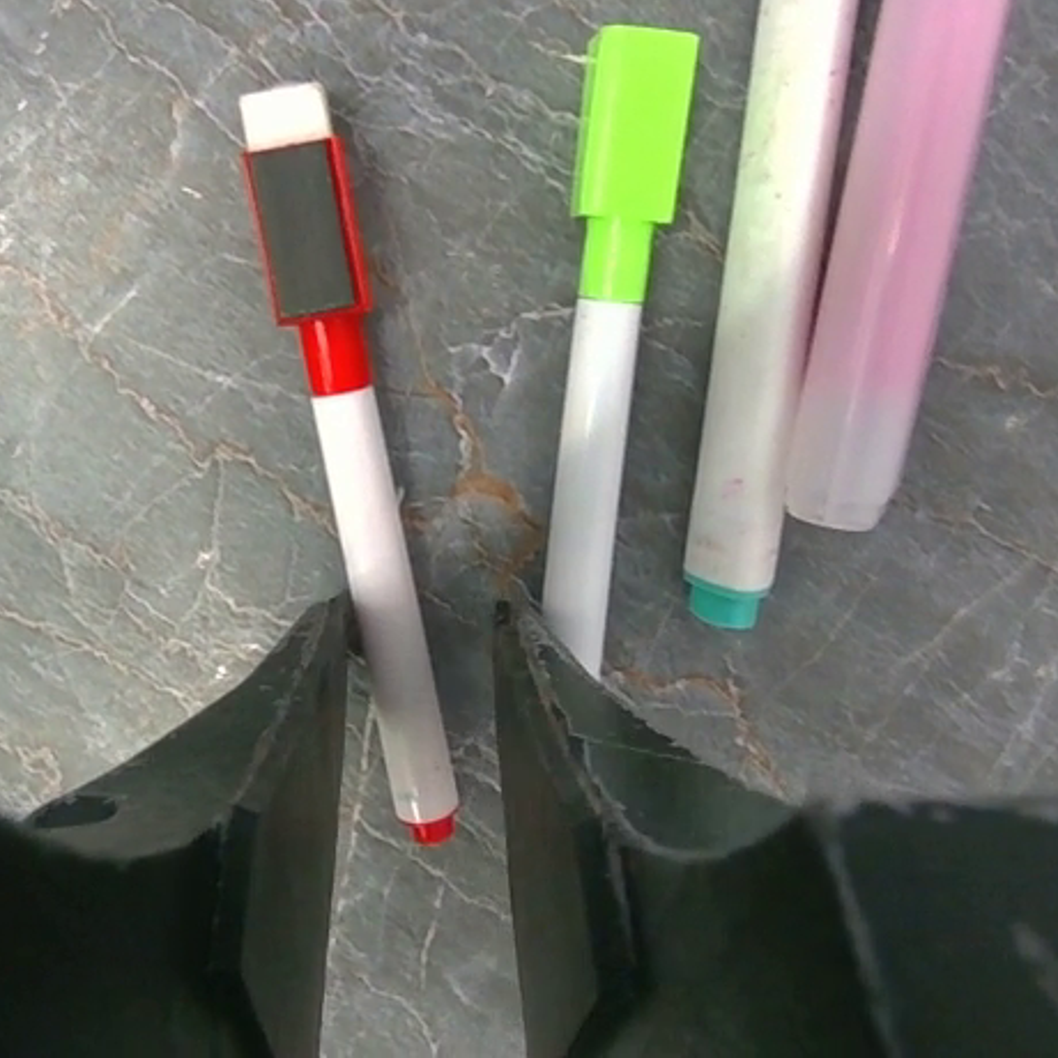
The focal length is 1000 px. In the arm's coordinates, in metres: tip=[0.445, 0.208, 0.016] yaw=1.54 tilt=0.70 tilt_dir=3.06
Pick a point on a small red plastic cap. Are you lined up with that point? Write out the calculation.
Small red plastic cap: at (433, 829)
Where the gripper would land, going straight down: (421, 620)
Offset right in the image ≈ 0.001 m
Offset up in the image ≈ -0.034 m
Image right, in the arm's axes = (cos(yaw), sin(yaw)) = (cos(1.54), sin(1.54)) = (0.031, 1.000)
Image up, in the arm's axes = (-sin(yaw), cos(yaw)) = (-1.000, 0.031)
Move = offset right × image right + offset up × image up = 0.001 × (0.031, 1.000) + (-0.034) × (-1.000, 0.031) = (0.034, 0.000) m
New position = tip + move = (0.445, 0.208) + (0.034, 0.000) = (0.479, 0.208) m
Distance to move = √(0.034² + 0.000²) = 0.034 m
Lined up (within 0.02 m)? 0.034 ≥ 0.02, so no
